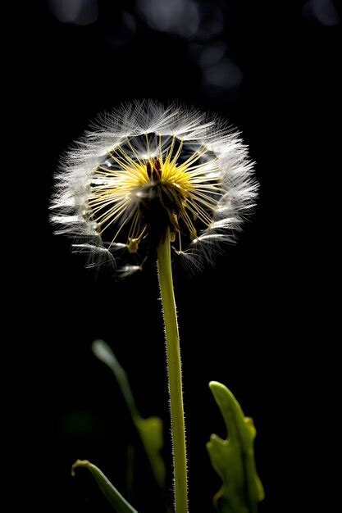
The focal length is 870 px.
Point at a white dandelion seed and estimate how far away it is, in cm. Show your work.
Position in the image: (154, 186)
Endpoints: (51, 206), (253, 170)
Size in the image = √((253 − 51)² + (206 − 170)²) = 205 px
Physical size ≈ 4.6 cm
Distance = focal length × physical size / size in the image = 870 × 4.6 / 205 = 19.5 cm
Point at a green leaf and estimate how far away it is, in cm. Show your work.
Position in the image: (141, 424)
Endpoints: (100, 340), (164, 486)
Size in the image = √((164 − 100)² + (486 − 340)²) = 159 px
Physical size ≈ 3.9 cm
Distance = focal length × physical size / size in the image = 870 × 3.9 / 159 = 21.3 cm
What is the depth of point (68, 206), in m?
0.193
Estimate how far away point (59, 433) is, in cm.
23.1
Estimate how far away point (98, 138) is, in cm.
19.8
